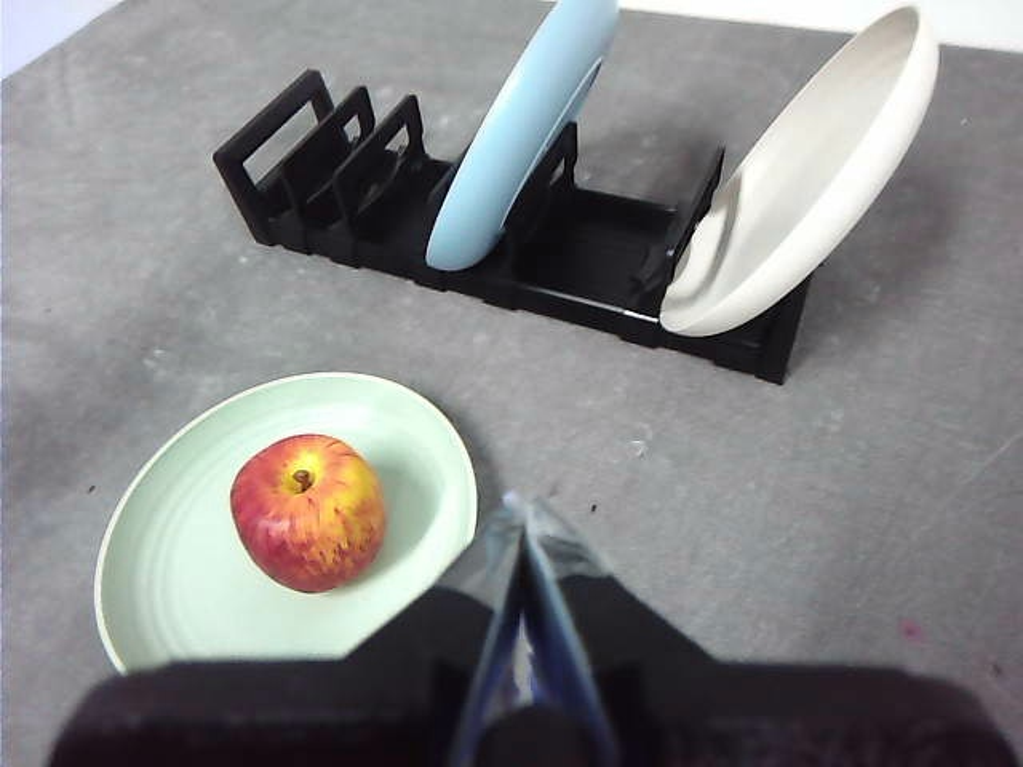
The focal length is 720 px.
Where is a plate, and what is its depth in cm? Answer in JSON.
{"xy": [183, 595], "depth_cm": 37.7}
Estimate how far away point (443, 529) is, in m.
0.392
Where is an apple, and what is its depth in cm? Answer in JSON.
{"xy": [307, 499], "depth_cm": 33.2}
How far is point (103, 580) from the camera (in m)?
0.365
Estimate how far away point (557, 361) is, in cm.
45.5
